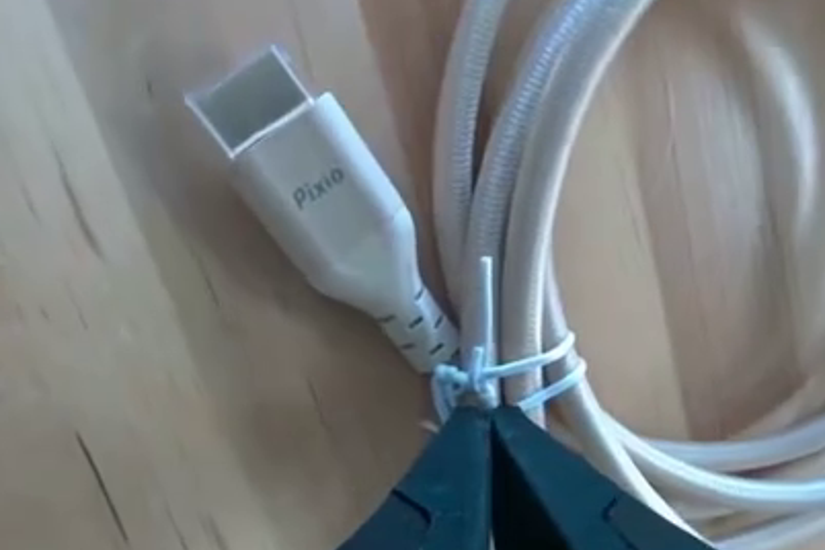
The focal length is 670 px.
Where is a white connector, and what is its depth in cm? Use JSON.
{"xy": [308, 165], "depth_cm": 9.8}
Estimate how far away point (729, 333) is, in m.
0.144
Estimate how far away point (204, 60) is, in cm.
9.9
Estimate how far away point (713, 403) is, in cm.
14.6
